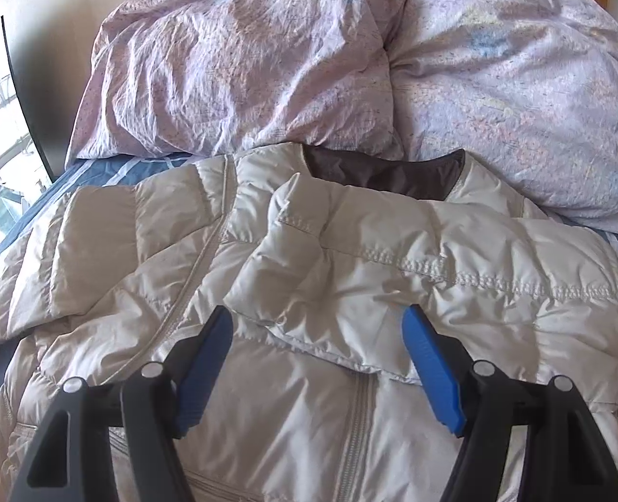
Query: More than 50cm between the camera and pixel (533, 40)?
Result: No.
Query: Where in the image can you see the cream puffer jacket?
Result: (320, 318)
